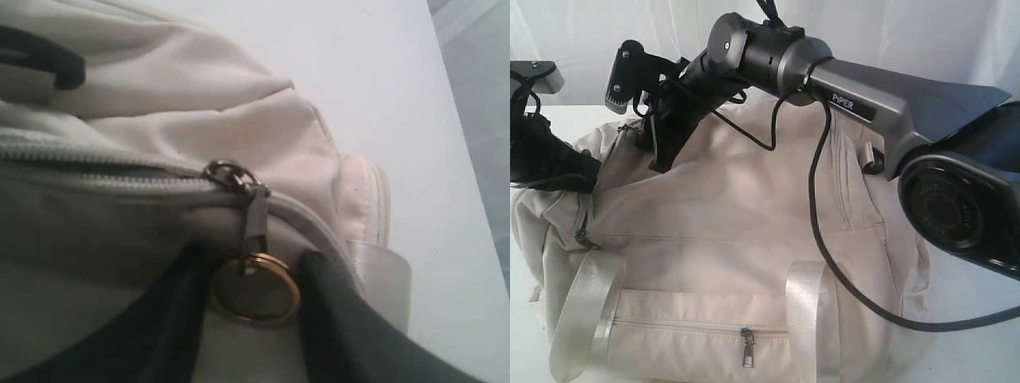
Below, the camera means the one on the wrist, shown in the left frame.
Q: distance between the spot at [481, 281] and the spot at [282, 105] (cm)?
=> Roughly 32.3 centimetres in a straight line.
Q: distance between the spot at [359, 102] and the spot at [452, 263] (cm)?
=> Roughly 17.3 centimetres in a straight line.
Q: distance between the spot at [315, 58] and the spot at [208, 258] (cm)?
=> Roughly 31.6 centimetres in a straight line.
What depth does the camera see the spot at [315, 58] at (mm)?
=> 384 millimetres, roughly.
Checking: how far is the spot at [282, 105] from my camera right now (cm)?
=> Somewhere near 15.3 centimetres.
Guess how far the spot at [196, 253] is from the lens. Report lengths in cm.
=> The camera is 10.9 centimetres from the spot at [196, 253].
